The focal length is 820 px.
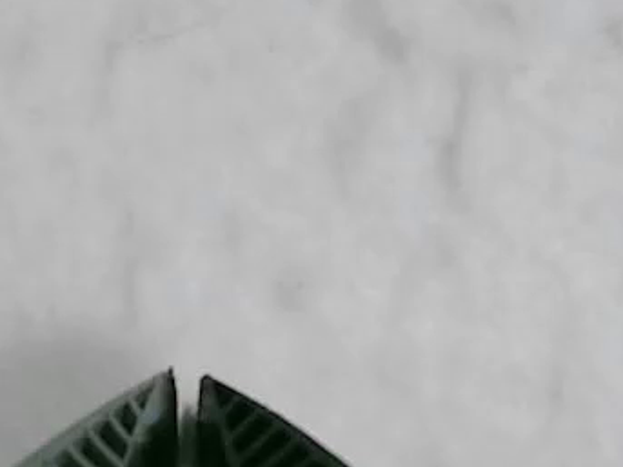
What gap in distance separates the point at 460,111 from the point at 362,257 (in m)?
0.032

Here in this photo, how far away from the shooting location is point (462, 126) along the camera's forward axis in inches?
5.93

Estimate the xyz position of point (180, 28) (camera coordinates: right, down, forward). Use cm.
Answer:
(-2.4, -3.8, 15.0)

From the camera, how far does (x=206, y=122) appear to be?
0.480 ft

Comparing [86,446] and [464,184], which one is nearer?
[86,446]

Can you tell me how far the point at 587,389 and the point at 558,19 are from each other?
67 mm

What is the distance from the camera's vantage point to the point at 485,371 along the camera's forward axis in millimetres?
142

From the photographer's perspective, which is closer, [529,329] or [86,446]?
[86,446]

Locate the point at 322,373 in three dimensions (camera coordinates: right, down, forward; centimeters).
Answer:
(0.2, 2.4, 14.0)

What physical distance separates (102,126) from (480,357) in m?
0.077

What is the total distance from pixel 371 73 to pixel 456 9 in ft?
0.065

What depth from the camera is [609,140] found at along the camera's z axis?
152mm

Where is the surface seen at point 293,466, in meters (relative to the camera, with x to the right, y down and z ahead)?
(-0.002, 0.029, 0.102)

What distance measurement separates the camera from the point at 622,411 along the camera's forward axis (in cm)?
14.3

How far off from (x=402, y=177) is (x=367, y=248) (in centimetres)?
1.4

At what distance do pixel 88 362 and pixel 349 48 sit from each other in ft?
0.240

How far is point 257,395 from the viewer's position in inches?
5.45

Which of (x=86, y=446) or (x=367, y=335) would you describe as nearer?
(x=86, y=446)

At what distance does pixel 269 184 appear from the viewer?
14.5 centimetres

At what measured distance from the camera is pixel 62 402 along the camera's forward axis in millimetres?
135

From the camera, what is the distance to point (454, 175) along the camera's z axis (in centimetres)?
14.9
